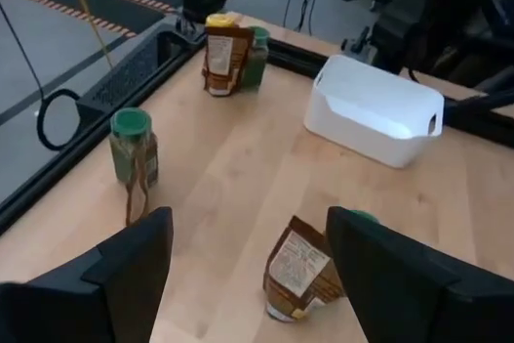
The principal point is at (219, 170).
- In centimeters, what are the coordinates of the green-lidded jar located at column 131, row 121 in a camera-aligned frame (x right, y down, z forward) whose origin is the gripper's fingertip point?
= (-10.7, -7.3, 23.9)
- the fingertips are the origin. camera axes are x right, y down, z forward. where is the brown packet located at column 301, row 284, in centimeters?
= (6.7, 8.7, 18.3)
